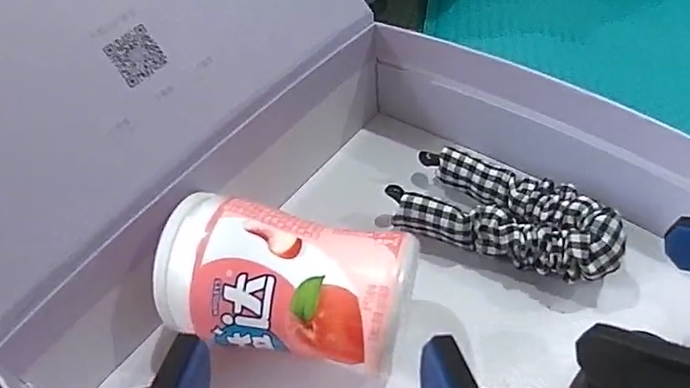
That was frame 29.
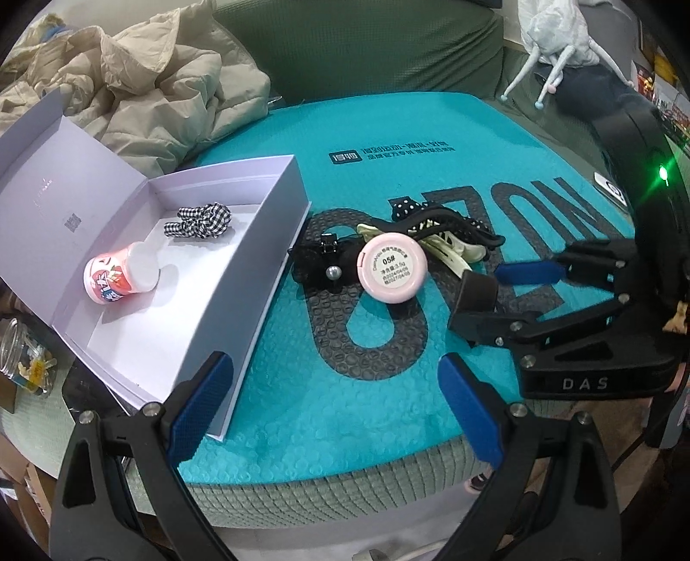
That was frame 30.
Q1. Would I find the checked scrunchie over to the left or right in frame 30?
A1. left

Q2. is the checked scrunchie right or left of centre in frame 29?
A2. right

